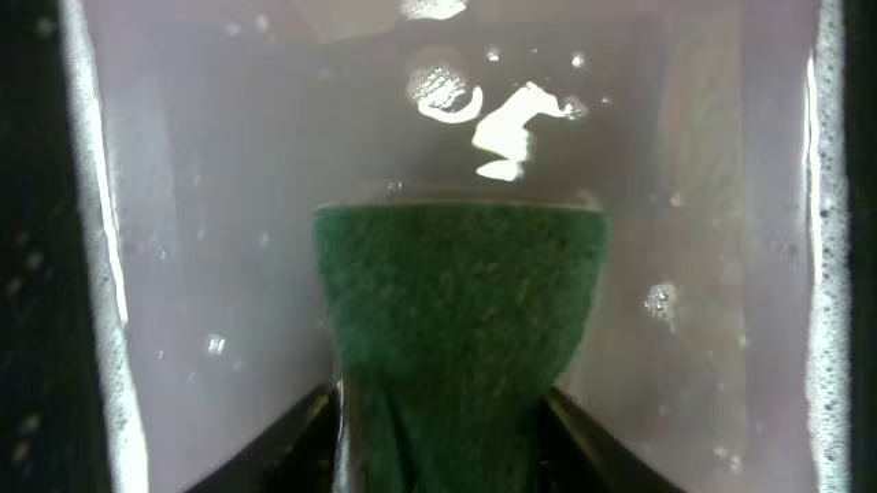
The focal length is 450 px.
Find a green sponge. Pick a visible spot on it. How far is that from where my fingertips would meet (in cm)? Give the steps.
Where the fingertips would meet: at (433, 408), depth ≈ 9.5 cm
Green sponge: at (461, 278), depth ≈ 7.9 cm
Forward = object depth - fingertip depth = 7.9 - 9.5 = -1.6 cm
Right of the fingertips ≈ 0.5 cm
Down from the fingertips ≈ -2.9 cm
Total distance = √(forward² + right² + down²) = √((-1.6)² + 0.5² + (-2.9)²) = 3.3 cm
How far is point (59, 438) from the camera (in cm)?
9.5
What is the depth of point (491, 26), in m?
0.099
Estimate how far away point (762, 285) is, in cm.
10.1
